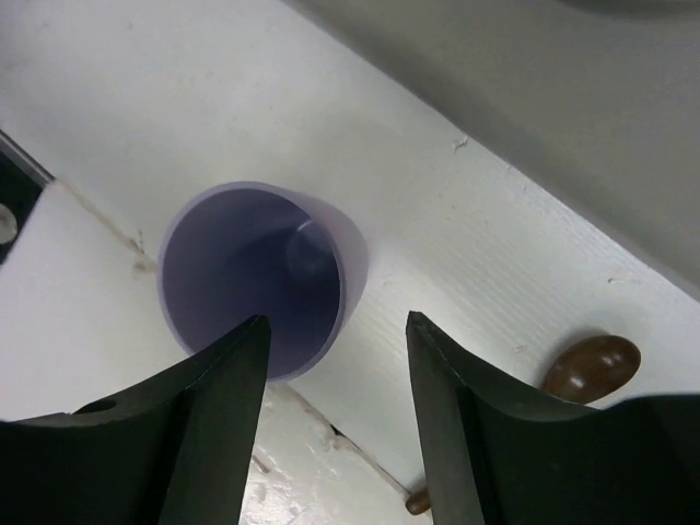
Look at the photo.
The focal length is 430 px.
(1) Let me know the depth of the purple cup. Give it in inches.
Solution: 9.2
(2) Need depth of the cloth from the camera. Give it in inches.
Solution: No cloth in view.
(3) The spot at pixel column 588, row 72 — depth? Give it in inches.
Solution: 8.5
